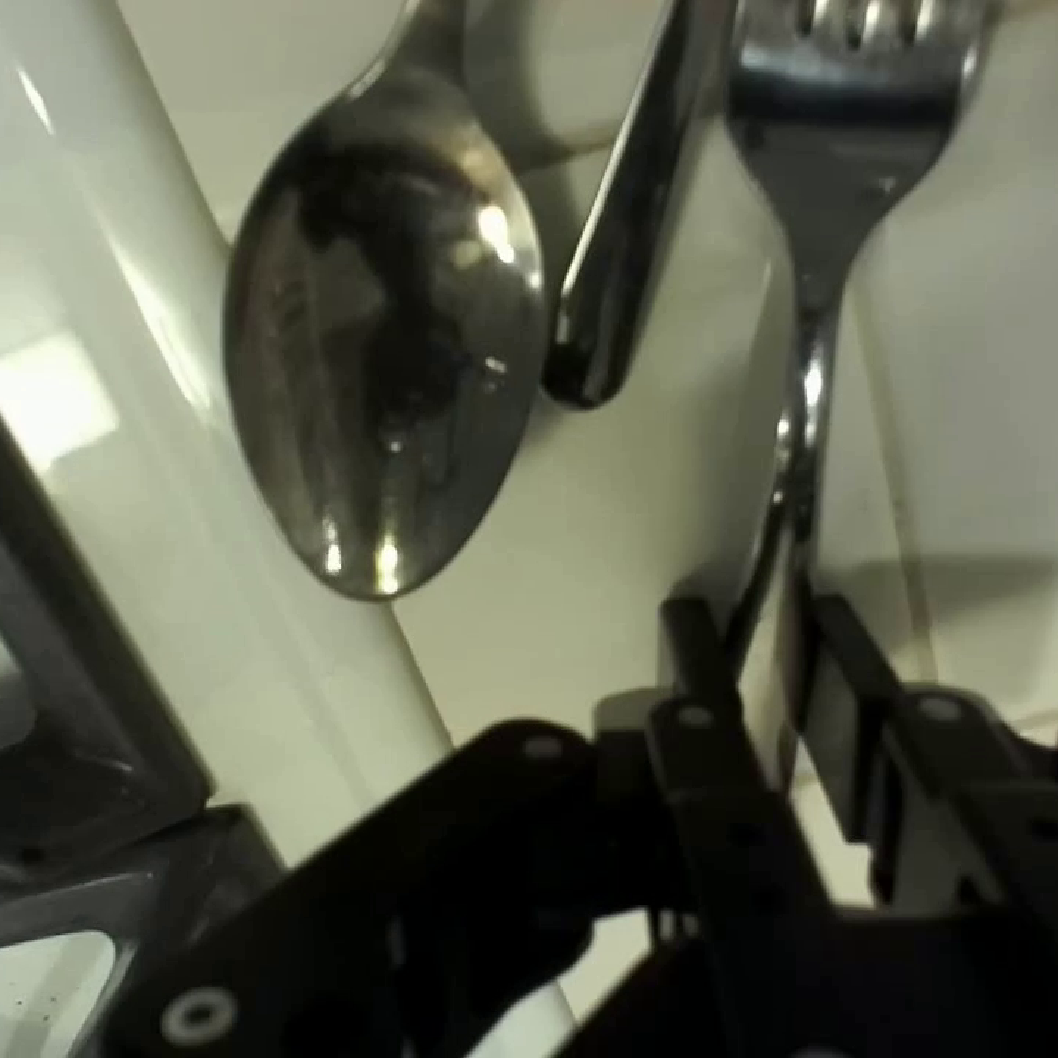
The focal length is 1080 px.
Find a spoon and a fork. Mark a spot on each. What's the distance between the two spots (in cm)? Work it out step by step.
Spoon: at (388, 296), depth ~ 12.9 cm
Fork: at (851, 78), depth ~ 12.6 cm
Offset across the image ~ 6.0 cm
Depth offset = 12.9 - 12.6 = 0.3 cm
Distance = sqrt(offset across the image**2 + depth offset**2) = sqrt(6.0**2 + 0.3**2) = 6.0 cm
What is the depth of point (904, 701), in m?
0.129
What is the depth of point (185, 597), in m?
0.174
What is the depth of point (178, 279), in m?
0.148
